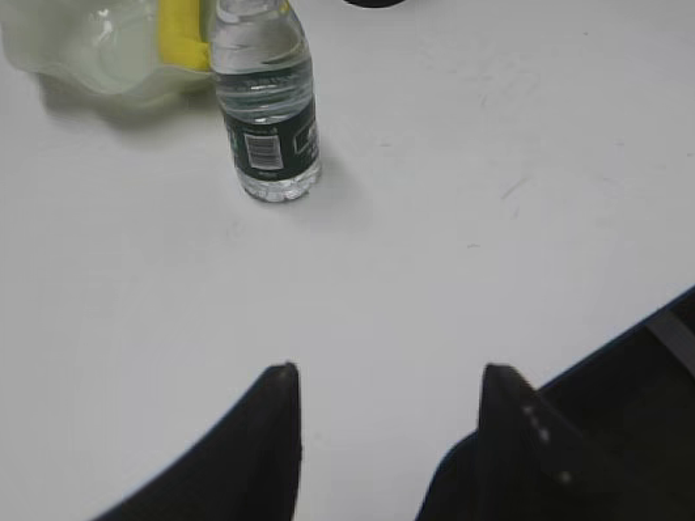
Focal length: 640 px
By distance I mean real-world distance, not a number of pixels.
Give an estimate of the distance between the point at column 258, row 250 and the point at column 194, row 490. 34.8 cm
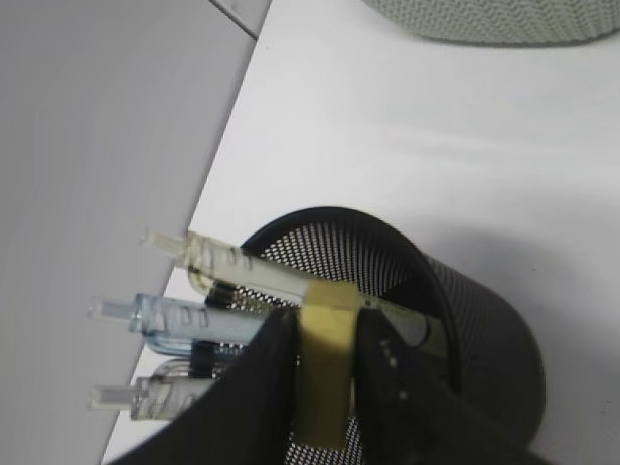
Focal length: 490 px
Give an estimate of the distance between the point at column 476, row 383 and the point at column 87, row 192. 23.3 cm
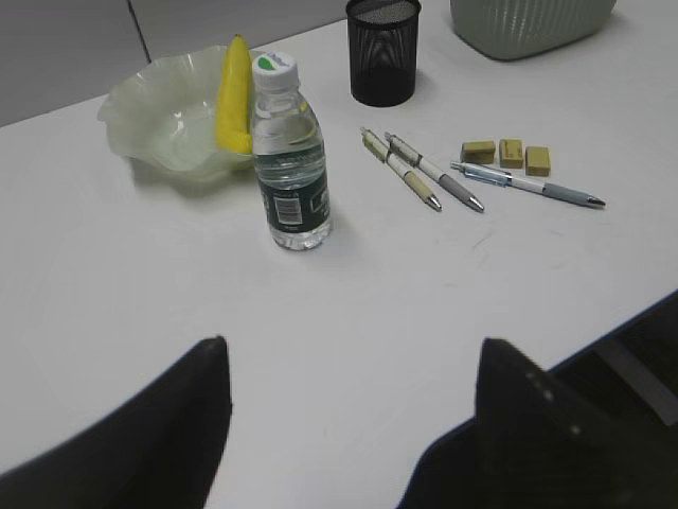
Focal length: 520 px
Give an estimate of the distance between the point at column 68, row 486 and the point at column 338, row 168. 49.4 cm
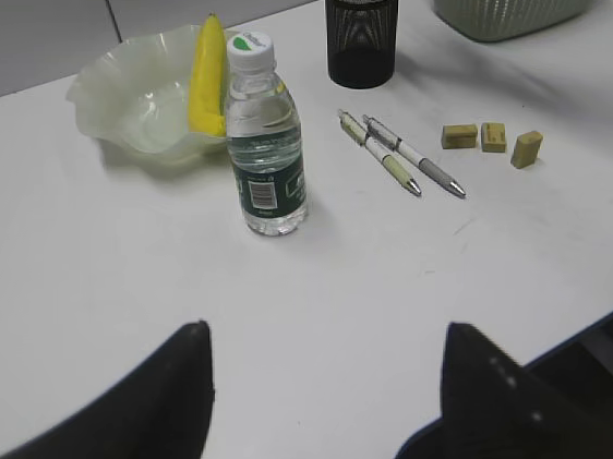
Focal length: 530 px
Give an estimate of the distance between the point at column 568, row 10 and the point at column 561, row 146. 24.2 cm
